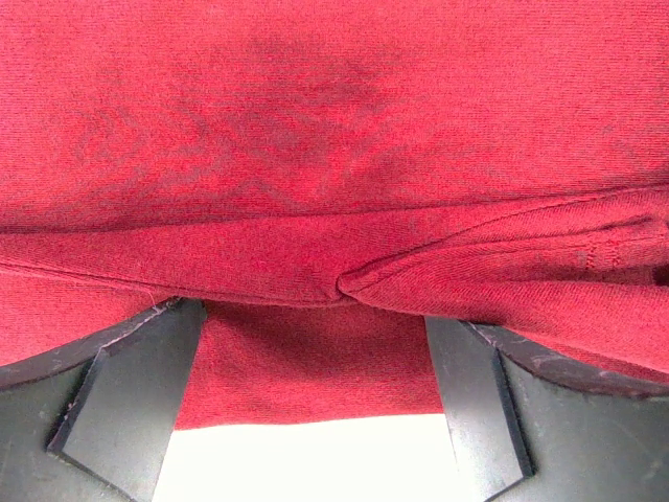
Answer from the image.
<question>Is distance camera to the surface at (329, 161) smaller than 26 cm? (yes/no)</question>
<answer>yes</answer>
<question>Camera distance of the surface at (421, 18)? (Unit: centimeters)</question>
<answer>It's about 10.7 cm away.</answer>
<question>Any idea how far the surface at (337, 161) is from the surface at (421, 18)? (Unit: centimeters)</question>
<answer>About 4.3 cm apart.</answer>
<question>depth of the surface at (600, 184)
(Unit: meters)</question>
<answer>0.120 m or so.</answer>
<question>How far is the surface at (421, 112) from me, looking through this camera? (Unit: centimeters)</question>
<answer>Looks like 11.5 cm.</answer>
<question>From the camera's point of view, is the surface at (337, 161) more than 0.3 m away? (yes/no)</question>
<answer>no</answer>
